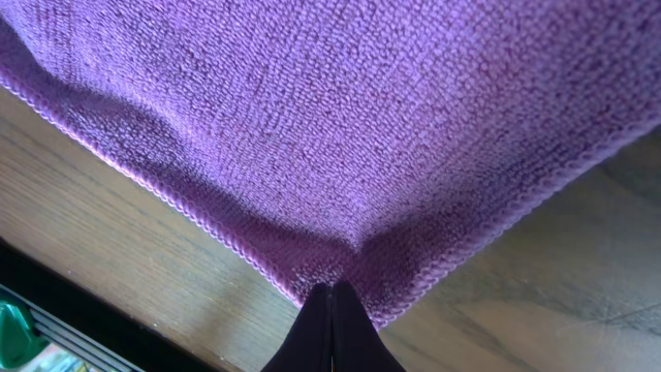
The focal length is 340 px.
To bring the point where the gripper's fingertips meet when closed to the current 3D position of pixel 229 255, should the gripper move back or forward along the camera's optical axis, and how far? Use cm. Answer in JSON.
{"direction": "forward", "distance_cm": 4.1}

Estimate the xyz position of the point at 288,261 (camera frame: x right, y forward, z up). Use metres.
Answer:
(-0.013, 0.110, -0.025)

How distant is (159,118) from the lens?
4.08 inches

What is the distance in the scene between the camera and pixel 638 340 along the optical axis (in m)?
0.09

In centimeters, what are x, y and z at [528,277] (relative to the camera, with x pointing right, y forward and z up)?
(5.5, 9.1, -2.5)

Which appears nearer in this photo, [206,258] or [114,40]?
[114,40]

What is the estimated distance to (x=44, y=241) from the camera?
0.20m

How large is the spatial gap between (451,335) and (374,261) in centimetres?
4.4

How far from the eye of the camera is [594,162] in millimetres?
66

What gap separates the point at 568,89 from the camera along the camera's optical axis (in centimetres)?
6.2

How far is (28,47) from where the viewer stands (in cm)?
10.7

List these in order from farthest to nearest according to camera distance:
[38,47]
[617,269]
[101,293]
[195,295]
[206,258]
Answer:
1. [101,293]
2. [195,295]
3. [206,258]
4. [38,47]
5. [617,269]

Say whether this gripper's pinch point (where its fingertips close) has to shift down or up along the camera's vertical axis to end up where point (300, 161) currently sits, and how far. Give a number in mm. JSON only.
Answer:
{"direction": "up", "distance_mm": 41}

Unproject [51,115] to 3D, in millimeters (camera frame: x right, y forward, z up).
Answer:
(-93, 112, 23)

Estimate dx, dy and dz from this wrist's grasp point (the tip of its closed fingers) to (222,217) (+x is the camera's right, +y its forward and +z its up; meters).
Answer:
(-0.035, 0.018, 0.024)

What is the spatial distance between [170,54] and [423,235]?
3.29 inches

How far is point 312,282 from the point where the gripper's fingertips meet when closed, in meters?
0.01

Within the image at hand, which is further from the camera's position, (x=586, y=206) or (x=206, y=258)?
(x=206, y=258)

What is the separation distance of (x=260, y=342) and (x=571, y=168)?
0.505ft

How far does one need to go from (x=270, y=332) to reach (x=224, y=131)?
0.346 ft

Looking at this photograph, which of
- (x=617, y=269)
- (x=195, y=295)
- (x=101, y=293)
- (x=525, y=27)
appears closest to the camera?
(x=525, y=27)

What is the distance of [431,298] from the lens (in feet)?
0.35

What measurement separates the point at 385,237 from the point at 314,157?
30mm

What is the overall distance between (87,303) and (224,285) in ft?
0.44

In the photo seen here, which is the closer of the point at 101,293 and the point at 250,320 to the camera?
the point at 250,320

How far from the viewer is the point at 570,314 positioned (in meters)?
0.09

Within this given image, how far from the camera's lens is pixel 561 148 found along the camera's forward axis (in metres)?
0.07
